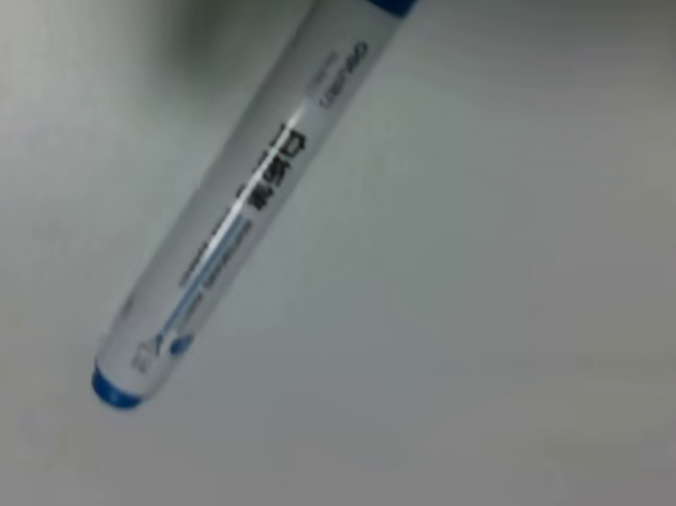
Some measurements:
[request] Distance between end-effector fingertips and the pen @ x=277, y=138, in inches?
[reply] 2.2 in
